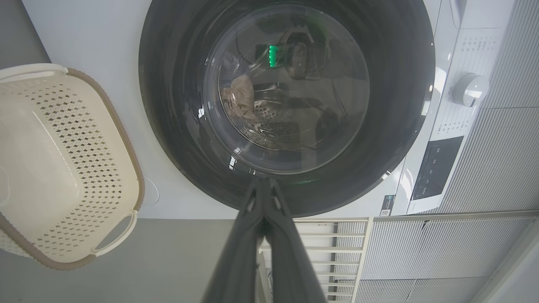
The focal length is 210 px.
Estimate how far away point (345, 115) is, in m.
0.358
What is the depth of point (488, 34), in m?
0.293
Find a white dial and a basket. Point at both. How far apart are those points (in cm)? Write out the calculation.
White dial: at (470, 91), depth: about 32.8 cm
Basket: at (72, 181), depth: about 41.4 cm
Difference in the image plane: about 76.6 cm
Depth difference = 41.4 - 32.8 = 8.6 cm
Straight-line distance = sqrt(difference in the image plane^2 + depth difference^2) = sqrt(76.6^2 + 8.6^2) = 77.1 cm
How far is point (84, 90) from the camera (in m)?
0.339
